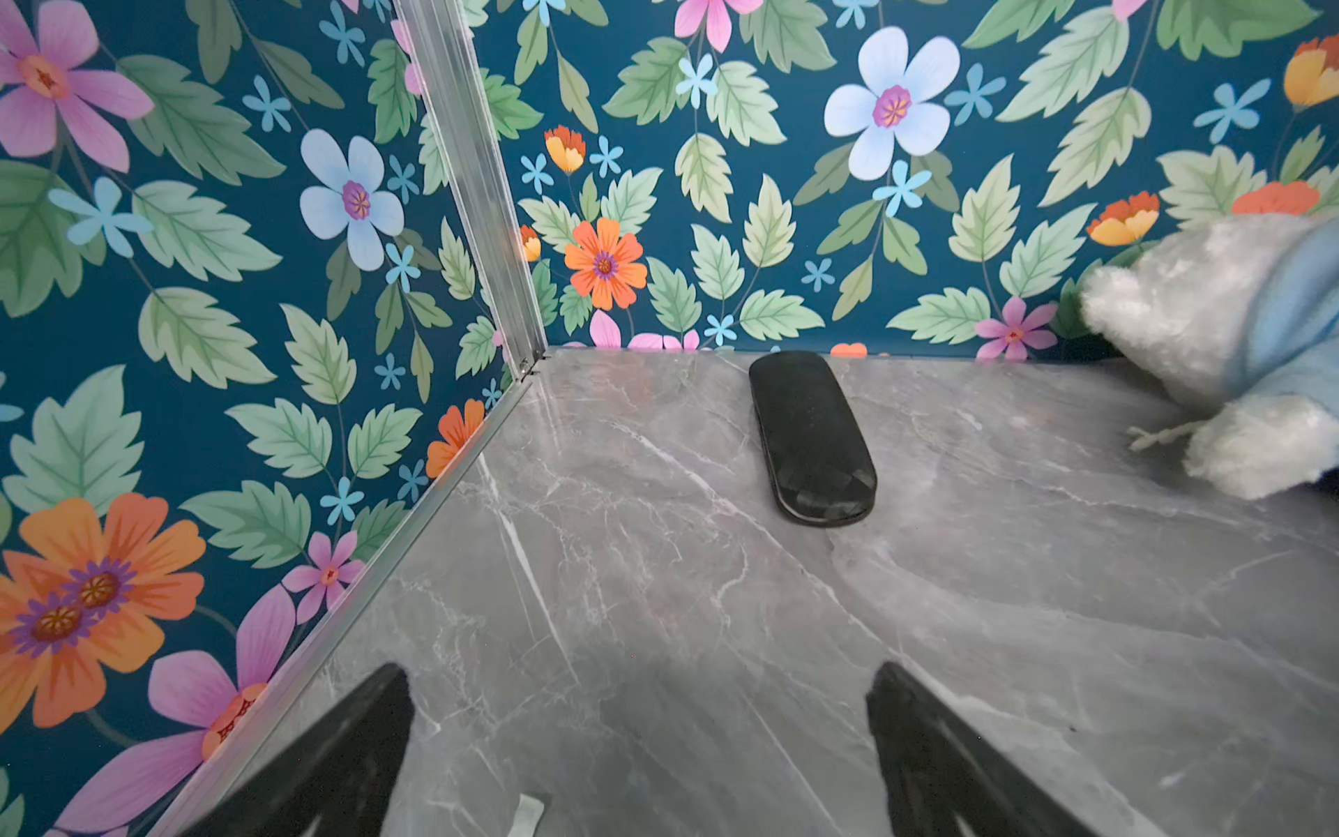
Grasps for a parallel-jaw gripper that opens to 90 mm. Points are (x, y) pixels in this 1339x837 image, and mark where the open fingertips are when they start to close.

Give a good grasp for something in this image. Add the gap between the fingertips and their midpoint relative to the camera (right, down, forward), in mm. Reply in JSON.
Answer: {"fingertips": [[746, 473], [882, 469]], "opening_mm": 87, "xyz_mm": [109, 31, 308]}

